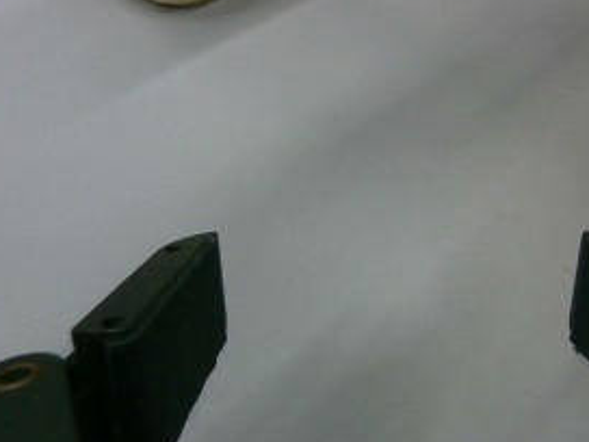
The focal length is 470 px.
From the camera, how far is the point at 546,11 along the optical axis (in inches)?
8.73

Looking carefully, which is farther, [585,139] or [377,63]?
[377,63]

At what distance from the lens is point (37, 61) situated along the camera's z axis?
0.223 meters

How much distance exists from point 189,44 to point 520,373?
193mm

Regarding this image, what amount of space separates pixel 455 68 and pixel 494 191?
7.0 centimetres

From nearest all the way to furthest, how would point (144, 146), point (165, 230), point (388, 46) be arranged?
point (165, 230) → point (144, 146) → point (388, 46)

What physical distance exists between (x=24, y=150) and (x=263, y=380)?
131 millimetres

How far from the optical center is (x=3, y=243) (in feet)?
0.552

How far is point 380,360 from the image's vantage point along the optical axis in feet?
0.433

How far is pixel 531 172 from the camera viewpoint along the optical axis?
16.5 centimetres

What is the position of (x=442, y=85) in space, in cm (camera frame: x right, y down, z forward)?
(6.4, -5.8, 19.6)

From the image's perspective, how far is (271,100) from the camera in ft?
0.648

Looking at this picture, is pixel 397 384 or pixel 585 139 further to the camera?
pixel 585 139

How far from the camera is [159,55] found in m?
0.221

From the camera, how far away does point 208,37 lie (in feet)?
0.740

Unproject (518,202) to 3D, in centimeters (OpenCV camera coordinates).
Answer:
(8.0, -0.7, 15.8)

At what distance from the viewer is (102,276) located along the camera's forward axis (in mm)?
157

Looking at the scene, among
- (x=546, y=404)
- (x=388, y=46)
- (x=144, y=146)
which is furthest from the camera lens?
(x=388, y=46)

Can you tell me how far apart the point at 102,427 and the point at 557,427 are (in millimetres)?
110

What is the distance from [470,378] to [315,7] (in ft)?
0.622

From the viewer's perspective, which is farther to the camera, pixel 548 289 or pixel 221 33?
pixel 221 33

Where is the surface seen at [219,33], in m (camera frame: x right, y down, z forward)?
(-0.034, -0.088, 0.227)

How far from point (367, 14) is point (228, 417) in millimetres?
192
